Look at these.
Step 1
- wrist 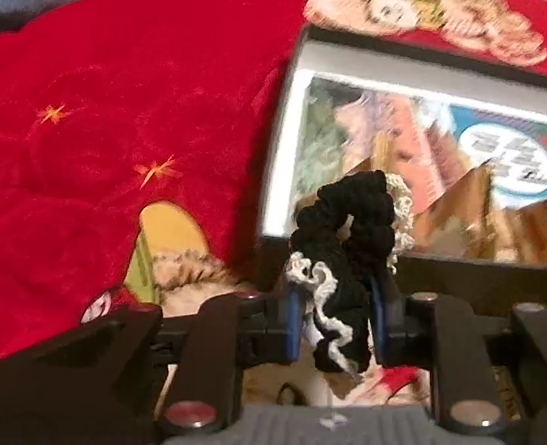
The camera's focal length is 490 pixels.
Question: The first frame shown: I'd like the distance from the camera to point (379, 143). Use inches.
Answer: roughly 11.9 inches

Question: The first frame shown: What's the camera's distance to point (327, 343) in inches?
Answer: roughly 5.0 inches

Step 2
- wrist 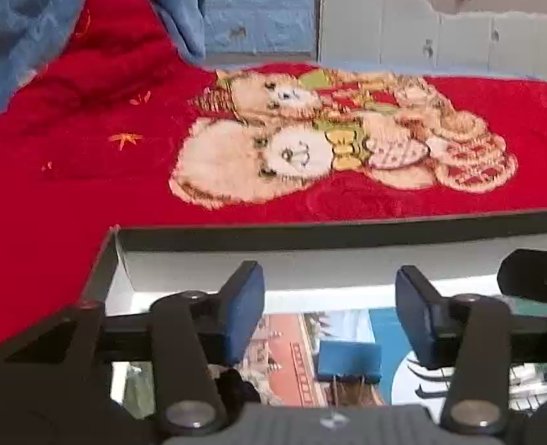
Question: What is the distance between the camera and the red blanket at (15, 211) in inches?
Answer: roughly 12.3 inches

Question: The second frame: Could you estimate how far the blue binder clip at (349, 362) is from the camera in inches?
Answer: roughly 8.0 inches

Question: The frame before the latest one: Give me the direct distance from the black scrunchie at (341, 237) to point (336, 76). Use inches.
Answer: roughly 9.6 inches

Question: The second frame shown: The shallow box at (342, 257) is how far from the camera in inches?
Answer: roughly 9.3 inches

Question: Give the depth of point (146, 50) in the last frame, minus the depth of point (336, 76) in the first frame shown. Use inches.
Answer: 7.0 inches

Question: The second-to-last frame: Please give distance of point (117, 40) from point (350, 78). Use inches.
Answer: roughly 7.4 inches

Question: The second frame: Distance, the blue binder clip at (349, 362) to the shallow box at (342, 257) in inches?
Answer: roughly 2.2 inches

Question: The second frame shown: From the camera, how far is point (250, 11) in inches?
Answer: roughly 32.7 inches

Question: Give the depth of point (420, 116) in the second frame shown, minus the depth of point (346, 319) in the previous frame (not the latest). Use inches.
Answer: 13.7 inches

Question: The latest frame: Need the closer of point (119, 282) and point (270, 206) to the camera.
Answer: point (119, 282)

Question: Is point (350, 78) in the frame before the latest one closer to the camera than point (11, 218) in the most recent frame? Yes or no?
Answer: no

